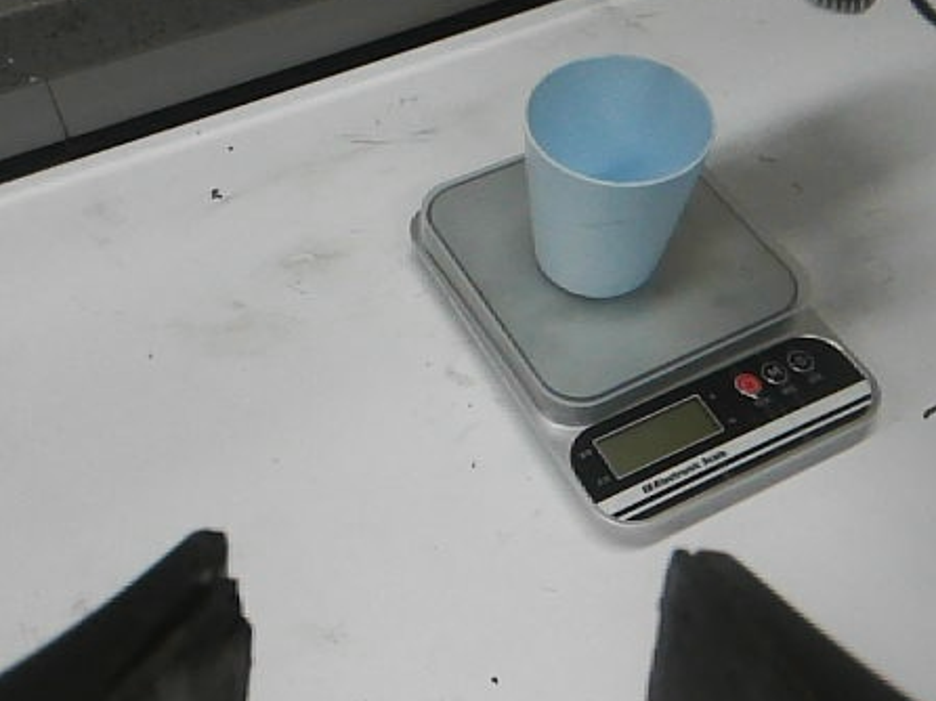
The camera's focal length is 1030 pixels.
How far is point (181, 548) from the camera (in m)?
0.11
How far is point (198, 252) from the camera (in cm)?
52.6
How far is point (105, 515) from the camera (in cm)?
43.8
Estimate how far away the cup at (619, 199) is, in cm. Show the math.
Physical size ~ 10.0 cm
Edge pixels: (619, 55), (619, 294)
Size in pixels = 294 - 55 = 239 px
Depth = focal length * physical size / size in pixels = 1030 * 10.0 / 239 = 43.1 cm
